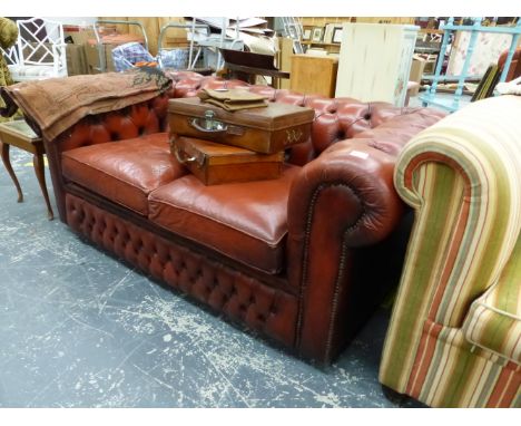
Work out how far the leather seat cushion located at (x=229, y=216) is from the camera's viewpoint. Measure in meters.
~1.91 m
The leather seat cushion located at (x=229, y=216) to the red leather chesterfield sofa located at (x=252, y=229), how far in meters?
~0.11 m
